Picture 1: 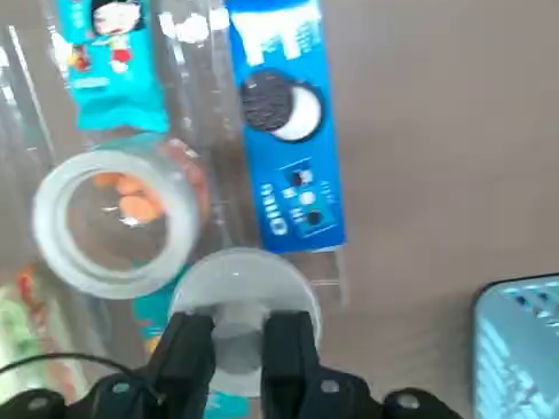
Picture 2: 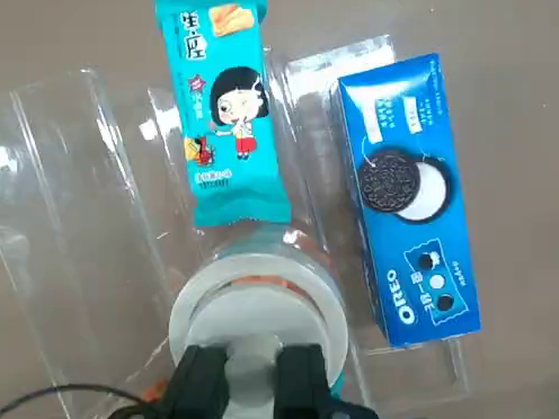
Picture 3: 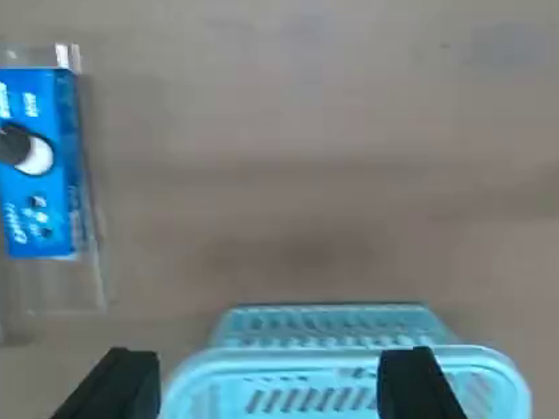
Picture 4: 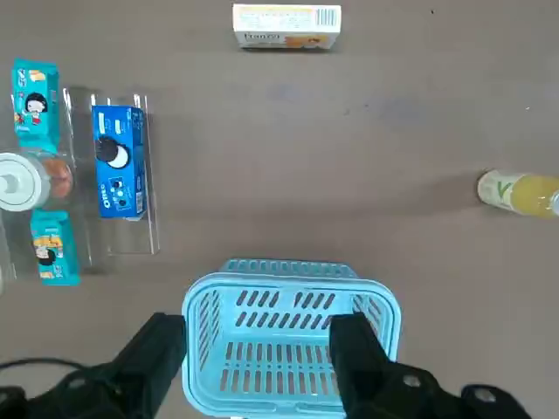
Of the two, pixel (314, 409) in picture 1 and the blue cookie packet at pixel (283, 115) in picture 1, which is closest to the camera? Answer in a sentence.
Pixel (314, 409) in picture 1 is closer.

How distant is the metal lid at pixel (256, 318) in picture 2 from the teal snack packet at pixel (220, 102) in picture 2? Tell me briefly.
Approximately 11.3 cm.

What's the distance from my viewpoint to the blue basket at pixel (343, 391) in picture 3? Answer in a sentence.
That's 63.8 cm.

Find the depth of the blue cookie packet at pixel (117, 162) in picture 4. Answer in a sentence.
It's 52.9 cm away.

